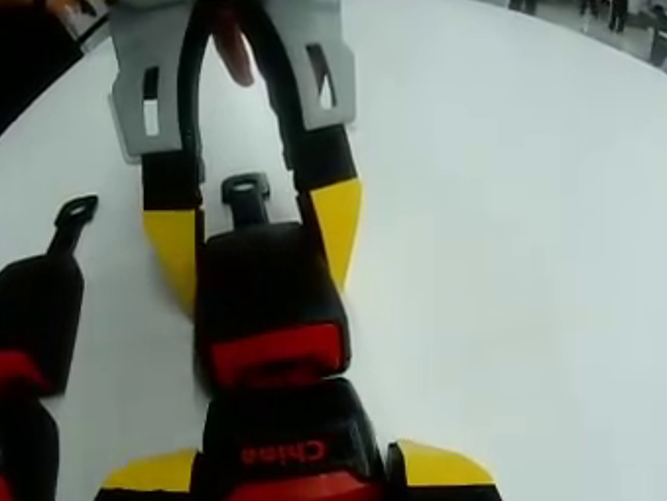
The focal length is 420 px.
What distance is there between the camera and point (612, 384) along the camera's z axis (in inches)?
5.59

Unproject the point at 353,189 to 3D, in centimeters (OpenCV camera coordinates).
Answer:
(0.8, -2.5, 16.7)

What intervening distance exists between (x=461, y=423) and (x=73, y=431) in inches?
5.68

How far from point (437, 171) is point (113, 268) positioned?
207mm

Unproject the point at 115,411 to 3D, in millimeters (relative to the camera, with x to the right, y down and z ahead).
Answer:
(-81, 61, 133)

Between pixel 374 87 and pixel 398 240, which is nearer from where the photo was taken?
pixel 398 240

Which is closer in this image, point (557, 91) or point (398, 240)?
point (398, 240)

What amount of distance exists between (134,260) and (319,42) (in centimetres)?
14.3

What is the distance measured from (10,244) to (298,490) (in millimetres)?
247

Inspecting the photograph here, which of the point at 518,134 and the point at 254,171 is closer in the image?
the point at 254,171

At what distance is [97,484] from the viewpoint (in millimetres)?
109

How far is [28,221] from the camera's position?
0.237m

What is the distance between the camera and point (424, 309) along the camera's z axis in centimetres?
17.6

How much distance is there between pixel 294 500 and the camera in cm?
9.3

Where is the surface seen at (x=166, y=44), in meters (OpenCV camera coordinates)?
(-0.060, -0.079, 0.133)

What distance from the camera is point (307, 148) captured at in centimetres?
15.9

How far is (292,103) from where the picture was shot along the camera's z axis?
0.504 feet

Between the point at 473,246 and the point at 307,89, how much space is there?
11.7cm

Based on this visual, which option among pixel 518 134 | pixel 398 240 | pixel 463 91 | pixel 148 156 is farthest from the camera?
pixel 463 91

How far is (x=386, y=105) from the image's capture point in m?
0.356

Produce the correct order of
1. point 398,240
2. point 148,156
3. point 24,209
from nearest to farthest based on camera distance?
1. point 148,156
2. point 398,240
3. point 24,209

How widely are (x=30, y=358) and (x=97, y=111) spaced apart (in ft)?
1.256

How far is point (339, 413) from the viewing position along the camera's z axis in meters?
0.113
